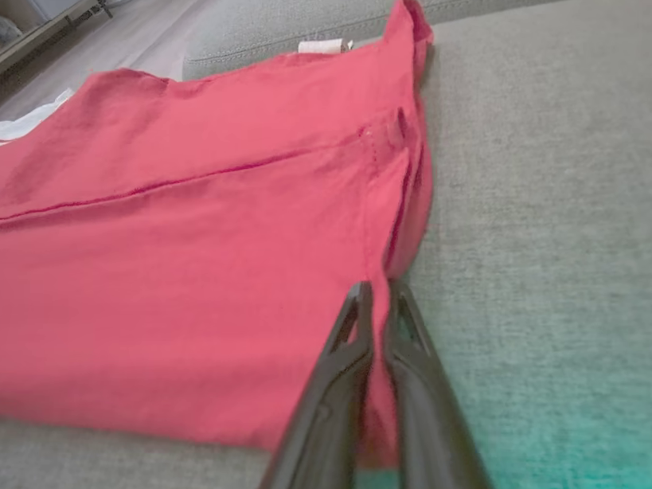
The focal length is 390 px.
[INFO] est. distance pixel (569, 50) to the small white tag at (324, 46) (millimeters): 130
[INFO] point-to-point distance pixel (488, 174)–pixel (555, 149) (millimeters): 24
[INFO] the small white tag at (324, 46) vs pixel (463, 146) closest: pixel (463, 146)
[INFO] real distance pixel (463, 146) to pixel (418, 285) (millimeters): 62
